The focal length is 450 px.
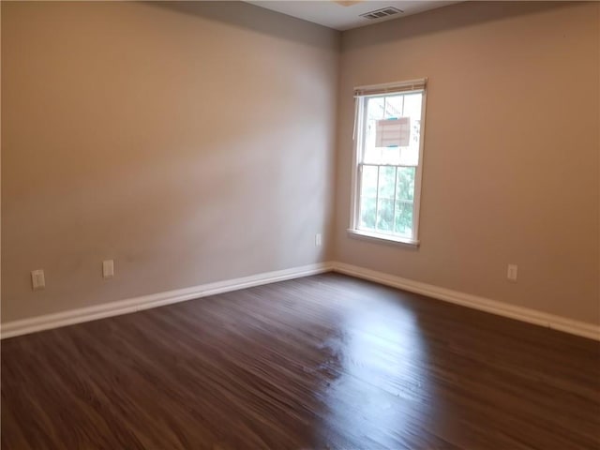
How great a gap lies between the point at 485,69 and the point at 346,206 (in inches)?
77.0

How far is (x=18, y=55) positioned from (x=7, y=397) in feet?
7.05

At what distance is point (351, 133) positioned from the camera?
4844 millimetres

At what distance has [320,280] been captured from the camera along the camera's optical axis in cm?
469

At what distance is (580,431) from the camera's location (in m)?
2.14

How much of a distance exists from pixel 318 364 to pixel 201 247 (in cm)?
174

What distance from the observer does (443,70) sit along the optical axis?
4016 millimetres

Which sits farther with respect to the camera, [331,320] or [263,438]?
[331,320]

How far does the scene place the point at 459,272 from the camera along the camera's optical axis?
4.05m

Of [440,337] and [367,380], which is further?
[440,337]

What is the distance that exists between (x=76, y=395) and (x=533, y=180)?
3.50 metres

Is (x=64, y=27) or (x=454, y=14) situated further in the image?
(x=454, y=14)

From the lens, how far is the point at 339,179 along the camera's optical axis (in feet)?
16.5

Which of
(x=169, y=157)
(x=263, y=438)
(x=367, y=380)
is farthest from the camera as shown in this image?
(x=169, y=157)

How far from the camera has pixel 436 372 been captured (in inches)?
106

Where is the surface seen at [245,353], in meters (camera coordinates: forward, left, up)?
(2.90, 0.36, -0.84)

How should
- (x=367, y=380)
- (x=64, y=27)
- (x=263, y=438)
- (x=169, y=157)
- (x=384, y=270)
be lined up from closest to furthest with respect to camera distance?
(x=263, y=438) → (x=367, y=380) → (x=64, y=27) → (x=169, y=157) → (x=384, y=270)

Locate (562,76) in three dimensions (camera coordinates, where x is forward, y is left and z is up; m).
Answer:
(3.33, -1.96, 1.11)

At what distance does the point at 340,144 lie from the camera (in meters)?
4.98

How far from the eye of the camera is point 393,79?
4.39 m

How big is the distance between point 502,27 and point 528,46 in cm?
27

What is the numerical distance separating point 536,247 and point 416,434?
2152mm

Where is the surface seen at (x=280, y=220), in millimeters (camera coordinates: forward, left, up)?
(4602, 199, 44)
